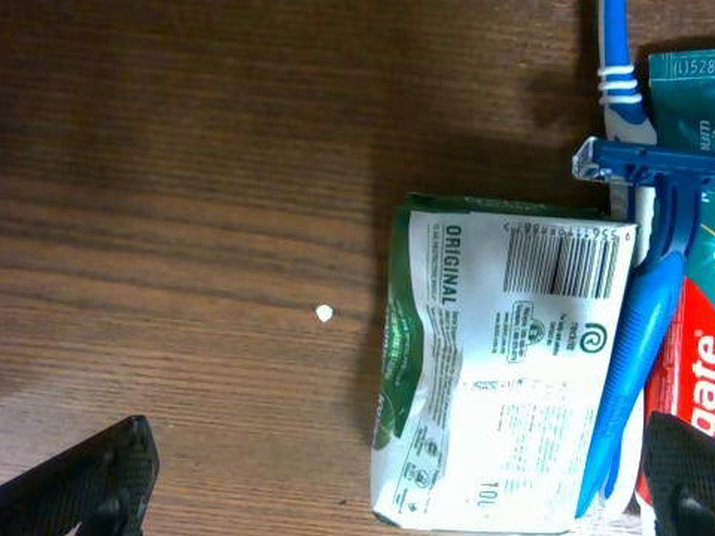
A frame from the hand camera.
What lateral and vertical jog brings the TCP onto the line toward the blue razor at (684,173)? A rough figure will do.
3 inches right and 2 inches up should do it.

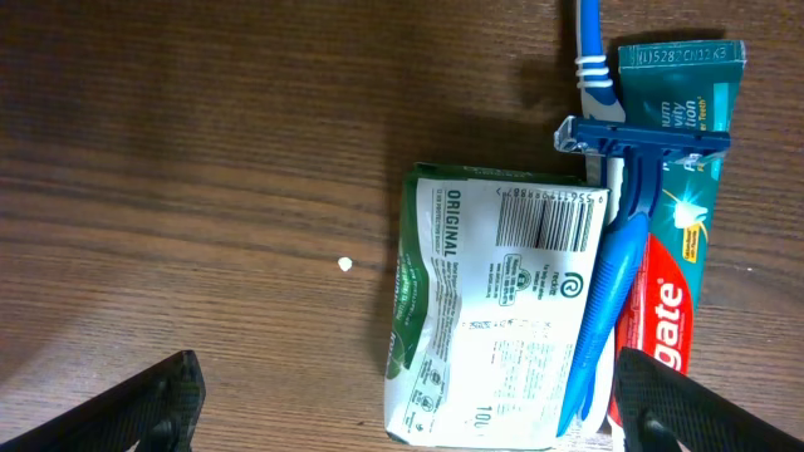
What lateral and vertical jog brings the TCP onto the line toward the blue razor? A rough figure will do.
3 inches right and 2 inches up should do it.

